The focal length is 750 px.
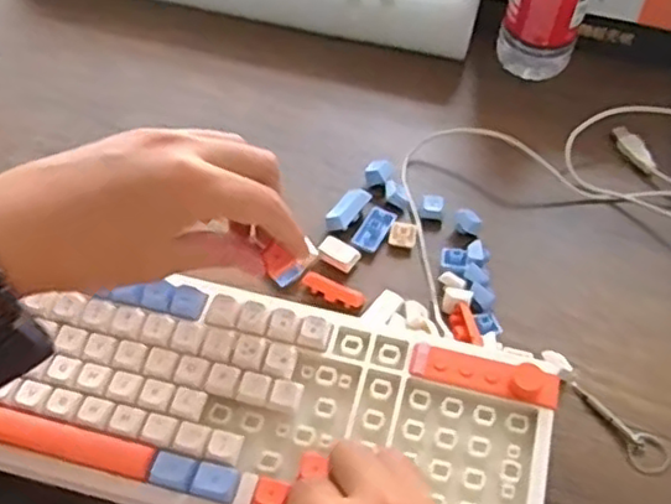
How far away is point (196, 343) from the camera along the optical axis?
0.448m

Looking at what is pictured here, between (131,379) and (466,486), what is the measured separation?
200mm

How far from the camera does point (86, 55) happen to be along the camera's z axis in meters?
0.679

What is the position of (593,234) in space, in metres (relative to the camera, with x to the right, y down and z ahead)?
(0.196, -0.013, 0.569)

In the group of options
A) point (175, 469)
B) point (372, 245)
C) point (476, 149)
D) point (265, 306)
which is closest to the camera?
point (175, 469)

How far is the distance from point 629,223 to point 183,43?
16.66 inches

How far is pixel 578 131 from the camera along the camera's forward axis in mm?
607

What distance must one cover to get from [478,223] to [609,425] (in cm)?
16.6

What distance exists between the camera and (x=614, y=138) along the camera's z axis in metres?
0.621

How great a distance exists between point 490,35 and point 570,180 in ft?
0.580

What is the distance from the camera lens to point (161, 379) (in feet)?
1.440

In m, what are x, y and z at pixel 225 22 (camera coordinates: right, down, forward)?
(-0.103, -0.215, 0.715)

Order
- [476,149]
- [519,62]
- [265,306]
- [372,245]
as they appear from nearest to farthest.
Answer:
[265,306] → [372,245] → [476,149] → [519,62]

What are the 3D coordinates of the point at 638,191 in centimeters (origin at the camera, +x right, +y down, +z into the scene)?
(23.9, -4.8, 59.1)

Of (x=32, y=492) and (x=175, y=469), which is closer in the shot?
(x=175, y=469)

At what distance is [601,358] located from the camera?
19.26 inches

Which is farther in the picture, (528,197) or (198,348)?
(528,197)

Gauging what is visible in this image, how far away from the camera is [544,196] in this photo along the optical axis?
0.591 m

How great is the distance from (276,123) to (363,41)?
132 mm

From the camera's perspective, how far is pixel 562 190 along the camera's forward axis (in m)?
0.593

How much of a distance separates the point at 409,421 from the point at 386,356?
0.044m

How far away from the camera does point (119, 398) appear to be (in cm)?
43.0

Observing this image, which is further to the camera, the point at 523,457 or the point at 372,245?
the point at 372,245
